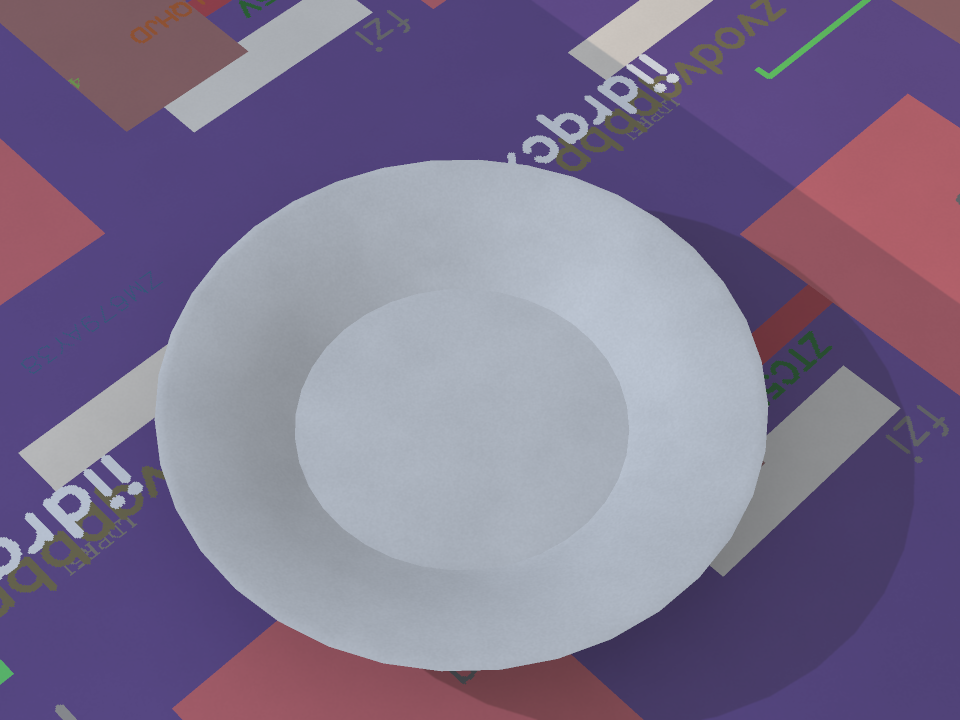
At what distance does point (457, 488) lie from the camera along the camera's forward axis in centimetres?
45.7

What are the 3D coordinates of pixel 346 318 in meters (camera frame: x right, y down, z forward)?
(-0.036, -0.011, 0.486)

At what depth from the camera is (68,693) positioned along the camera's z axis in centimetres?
42.8

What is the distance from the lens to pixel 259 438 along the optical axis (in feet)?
1.508

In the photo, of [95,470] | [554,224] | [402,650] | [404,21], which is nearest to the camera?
[402,650]

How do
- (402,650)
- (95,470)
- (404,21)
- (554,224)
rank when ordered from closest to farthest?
(402,650), (95,470), (554,224), (404,21)

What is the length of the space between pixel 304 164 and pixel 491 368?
9.3 cm

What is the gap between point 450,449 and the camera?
464 mm

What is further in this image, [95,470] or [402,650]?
[95,470]

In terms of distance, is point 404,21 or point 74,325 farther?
point 404,21

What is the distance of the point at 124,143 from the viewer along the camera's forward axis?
52.8 cm

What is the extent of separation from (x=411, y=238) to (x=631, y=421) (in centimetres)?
8.1

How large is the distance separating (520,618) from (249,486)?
77 millimetres

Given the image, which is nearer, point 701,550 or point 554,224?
point 701,550

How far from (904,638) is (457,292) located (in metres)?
0.151

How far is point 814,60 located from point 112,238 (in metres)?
0.220

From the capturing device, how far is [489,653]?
0.415 m

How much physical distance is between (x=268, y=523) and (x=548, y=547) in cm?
7.0

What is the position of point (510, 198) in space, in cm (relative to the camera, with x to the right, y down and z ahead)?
(0.9, -4.5, 49.7)

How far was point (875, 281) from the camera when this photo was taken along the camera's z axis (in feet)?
1.644

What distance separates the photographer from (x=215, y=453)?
0.451 m

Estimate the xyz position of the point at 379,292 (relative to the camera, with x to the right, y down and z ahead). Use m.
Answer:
(-0.028, -0.019, 0.490)

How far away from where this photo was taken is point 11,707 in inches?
16.77
